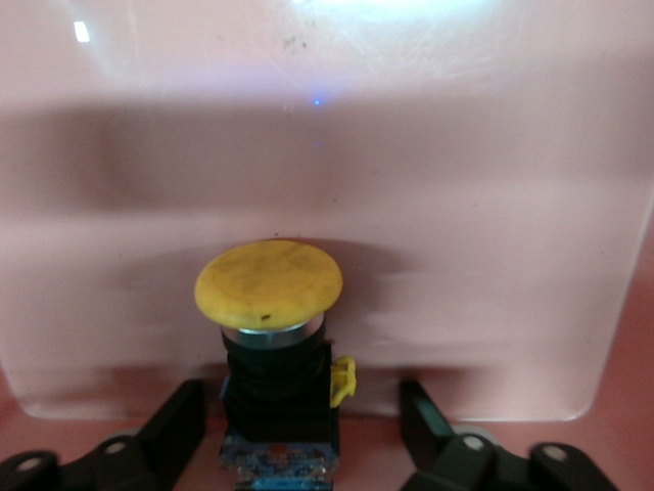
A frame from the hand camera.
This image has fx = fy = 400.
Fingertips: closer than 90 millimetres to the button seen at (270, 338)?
yes

